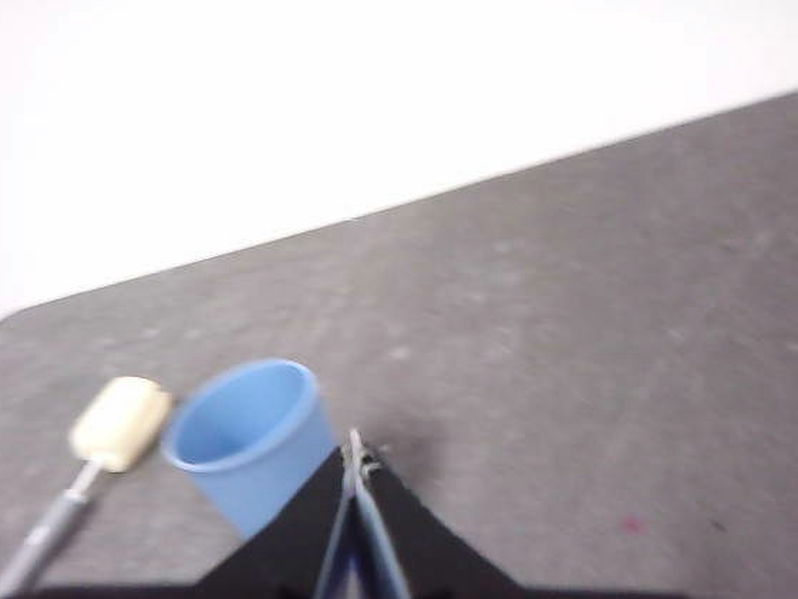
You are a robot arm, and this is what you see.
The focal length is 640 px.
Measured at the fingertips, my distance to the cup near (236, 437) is 0.244 metres.
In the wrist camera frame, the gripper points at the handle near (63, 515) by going down.
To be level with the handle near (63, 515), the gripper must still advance 0.277 metres.
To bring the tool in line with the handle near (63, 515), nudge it left.
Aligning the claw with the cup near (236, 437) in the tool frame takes 0.067 metres left and 0.113 metres down.
